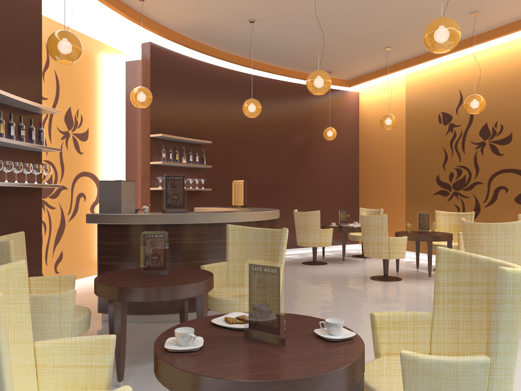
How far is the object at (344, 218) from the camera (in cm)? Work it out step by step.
Edges: (343, 209), (343, 225)
Real size ~ 31.1 cm
Size in pixels = 225 - 209 = 16 px
Focal length ~ 450 px
Depth = focal length * real size / size in pixels = 450 * 31.1 / 16 = 874.7 cm
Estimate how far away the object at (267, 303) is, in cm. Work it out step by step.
Edges: (265, 260), (265, 343)
Real size ~ 34.3 cm
Size in pixels = 343 - 260 = 83 px
Depth = focal length * real size / size in pixels = 450 * 34.3 / 83 = 186.0 cm
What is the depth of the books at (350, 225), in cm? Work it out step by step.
Edges: (340, 225), (360, 225)
Real size ~ 38.3 cm
Size in pixels = 360 - 340 = 20 px
Depth = focal length * real size / size in pixels = 450 * 38.3 / 20 = 861.8 cm
